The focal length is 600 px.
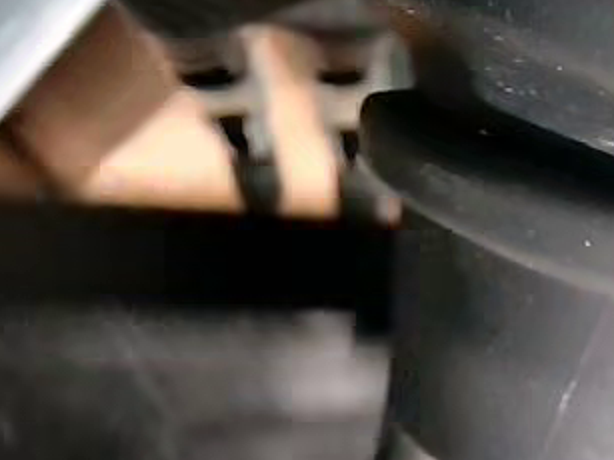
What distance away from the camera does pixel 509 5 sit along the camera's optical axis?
2.19 inches

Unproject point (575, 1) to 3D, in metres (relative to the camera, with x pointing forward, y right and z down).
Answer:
(0.053, 0.023, -0.019)

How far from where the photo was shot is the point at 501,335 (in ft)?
0.214

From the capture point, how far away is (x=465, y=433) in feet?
0.226

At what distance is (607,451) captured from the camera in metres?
0.063

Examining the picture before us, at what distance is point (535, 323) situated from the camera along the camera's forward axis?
0.206 ft

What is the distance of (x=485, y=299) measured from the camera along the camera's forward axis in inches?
2.60

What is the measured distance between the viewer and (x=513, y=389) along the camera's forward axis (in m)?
0.065

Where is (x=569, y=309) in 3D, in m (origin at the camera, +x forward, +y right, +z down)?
(0.060, 0.027, 0.008)

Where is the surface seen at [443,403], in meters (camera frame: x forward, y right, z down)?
(0.071, 0.017, 0.021)

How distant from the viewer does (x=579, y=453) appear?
0.063 metres

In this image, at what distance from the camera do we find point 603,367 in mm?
60

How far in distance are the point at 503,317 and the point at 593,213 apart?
15 millimetres
